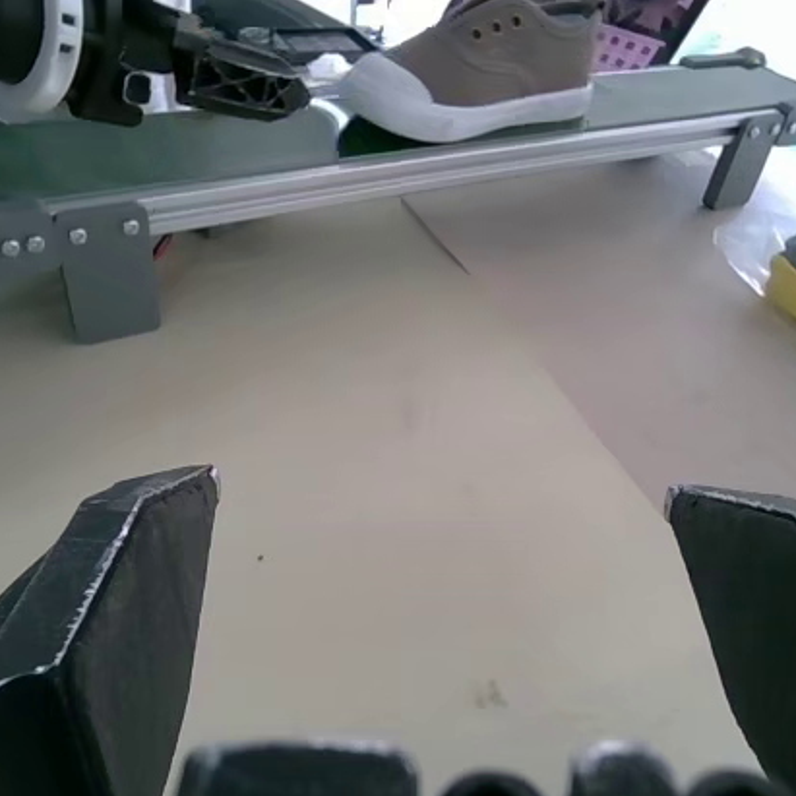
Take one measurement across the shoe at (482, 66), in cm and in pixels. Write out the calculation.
Actual span: about 13.8 cm
Edges: (340, 93), (594, 45)
Span in the image = sqrt((594 - 340)^2 + (93 - 45)^2) = 258 px
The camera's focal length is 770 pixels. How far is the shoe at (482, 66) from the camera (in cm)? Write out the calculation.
Depth = focal length * actual span / span in the image = 770 * 13.8 / 258 = 41.2 cm
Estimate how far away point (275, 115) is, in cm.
35.1
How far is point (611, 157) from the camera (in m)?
0.447
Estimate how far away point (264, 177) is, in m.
0.345
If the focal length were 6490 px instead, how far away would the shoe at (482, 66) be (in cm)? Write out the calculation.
Depth = focal length * actual span / span in the image = 6490 * 13.8 / 258 = 347.1 cm
